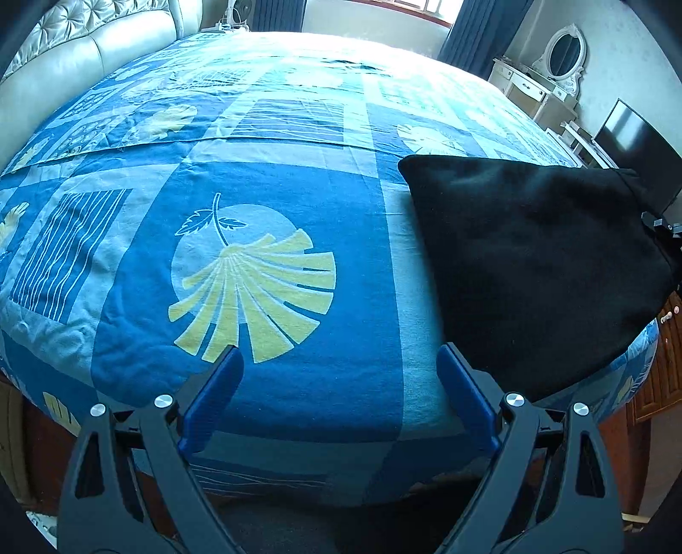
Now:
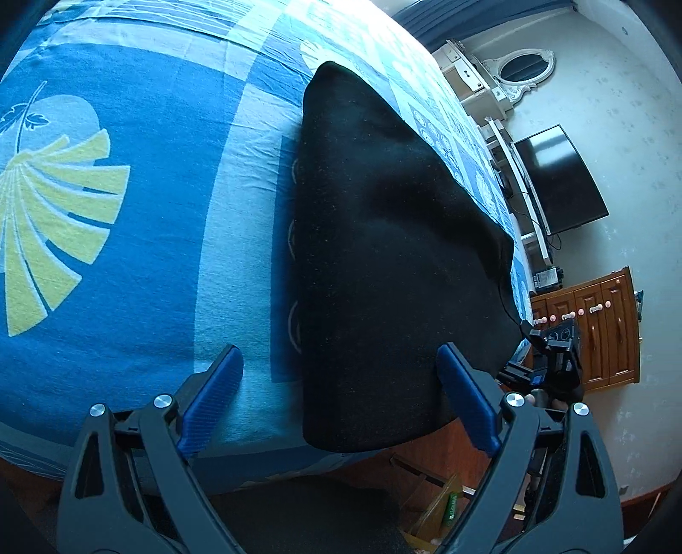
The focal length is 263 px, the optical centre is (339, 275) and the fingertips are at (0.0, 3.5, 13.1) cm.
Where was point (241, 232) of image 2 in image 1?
[416, 285]
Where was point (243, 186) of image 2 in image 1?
[409, 256]
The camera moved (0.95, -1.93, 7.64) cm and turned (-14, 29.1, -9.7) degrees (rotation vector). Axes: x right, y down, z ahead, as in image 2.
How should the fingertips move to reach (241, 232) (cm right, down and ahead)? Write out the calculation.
In image 1: (416, 285)
Lens distortion: too large to triangulate
Depth ≈ 12.8 cm
Right of the camera ≈ -5.1 cm
Down from the camera ≈ -2.3 cm
From the fingertips = (right, down, depth) − fingertips = (-5.1, -2.3, 12.8) − (0.0, 3.5, 13.1) = (-5.1, -5.8, -0.3) cm
Between the fingers? no
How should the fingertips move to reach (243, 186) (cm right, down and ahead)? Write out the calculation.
In image 1: (409, 256)
Lens distortion: too large to triangulate
Depth ≈ 13.5 cm
Right of the camera ≈ -5.5 cm
Down from the camera ≈ -5.0 cm
From the fingertips = (right, down, depth) − fingertips = (-5.5, -5.0, 13.5) − (0.0, 3.5, 13.1) = (-5.5, -8.5, 0.4) cm
Between the fingers? no
